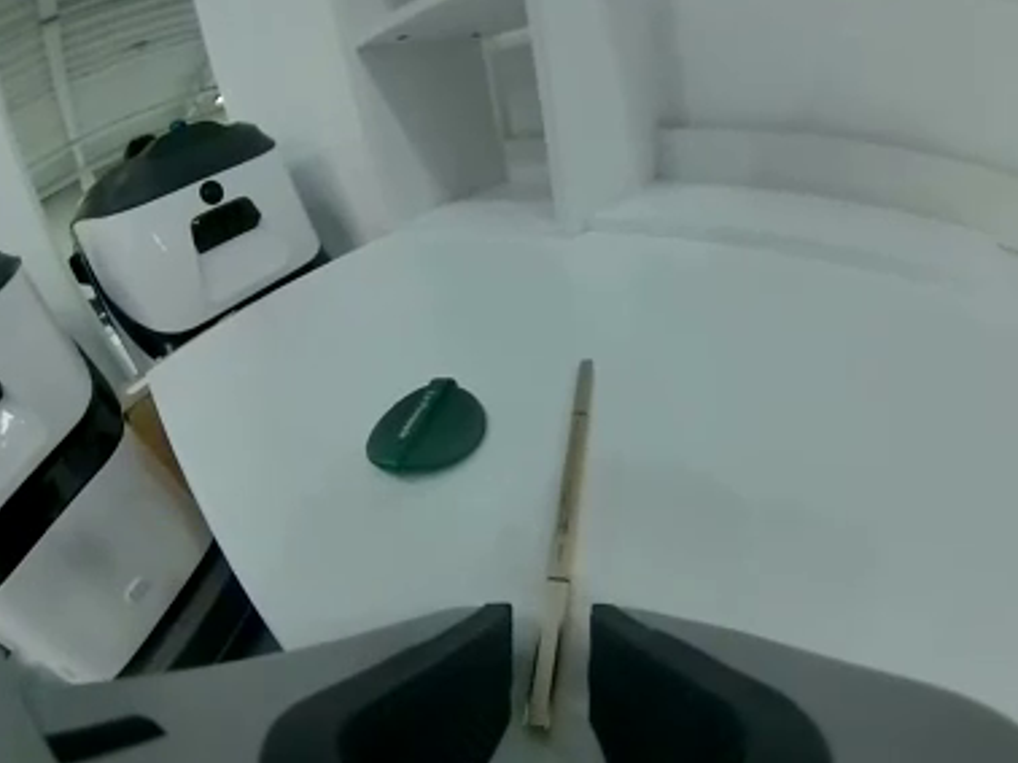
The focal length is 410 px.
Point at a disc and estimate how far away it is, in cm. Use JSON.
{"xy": [424, 430], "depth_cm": 17.0}
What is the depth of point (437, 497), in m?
0.15
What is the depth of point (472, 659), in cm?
8.3
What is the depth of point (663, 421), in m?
0.17
